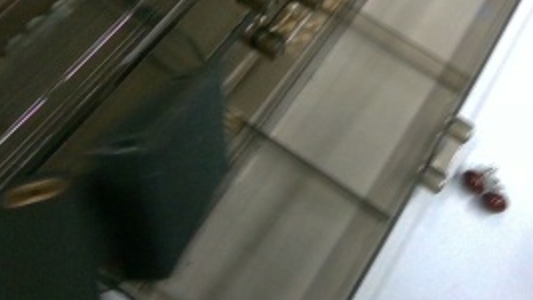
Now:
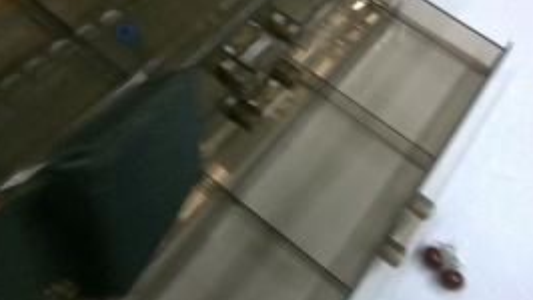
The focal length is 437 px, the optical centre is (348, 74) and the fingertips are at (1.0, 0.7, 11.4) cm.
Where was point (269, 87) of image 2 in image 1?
[290, 10]
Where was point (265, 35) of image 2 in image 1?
out of view
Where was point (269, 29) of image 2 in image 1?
out of view
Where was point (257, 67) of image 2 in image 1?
out of view
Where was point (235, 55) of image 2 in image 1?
out of view
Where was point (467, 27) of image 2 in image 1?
out of view
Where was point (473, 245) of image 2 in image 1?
[515, 165]
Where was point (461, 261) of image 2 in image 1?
[503, 183]
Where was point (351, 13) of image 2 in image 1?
out of view
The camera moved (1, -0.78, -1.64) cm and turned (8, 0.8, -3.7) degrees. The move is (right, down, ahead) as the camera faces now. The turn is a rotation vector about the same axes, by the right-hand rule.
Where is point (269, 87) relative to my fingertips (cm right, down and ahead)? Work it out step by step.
In image 1: (290, 10)
Lens distortion: small
Without the rotation = (290, 10) rotated by (-8, -0.8, 3.7) degrees = (287, 68)
Shift in y = 68 - 87 = -19 px
Pixels from centre = 68 - 74 = -6 px
Depth = (focal length · move down - pixels from centre · move ahead) / shift = (437 · (-0.78) - (-6) · (-1.64)) / (-19) = (-340.86 - 9.84) / (-19) = -350.7 / (-19) = 18.5 cm
Right of the camera = (x - centre x) · depth / focal length = (269 - 348) · 18.5 / 437 = -3.3 cm
Down from the camera = (y - centre y) · depth / focal length = (87 - 74) · 18.5 / 437 = 0.6 cm
Offset = (right, down, depth) - fingertips = (-3.3, 0.6, 18.5) - (1.0, 0.7, 11.4) = (-4.3, -0.1, 7.1) cm
Is that point where the fingertips would close? no
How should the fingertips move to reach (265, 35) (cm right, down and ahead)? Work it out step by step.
In image 1: out of view, so can't triangulate
Estimated depth ≈ 15.7 cm
Right of the camera = (x - centre x) · depth / focal length = (265 - 348) · 15.7 / 437 = -3.0 cm
Down from the camera = (y - centre y) · depth / focal length = (35 - 74) · 15.7 / 437 = -1.4 cm
Offset = (right, down, depth) - fingertips = (-3.0, -1.4, 15.7) - (1.0, 0.7, 11.4) = (-4.0, -2.1, 4.3) cm
Is that point where the fingertips would close? no
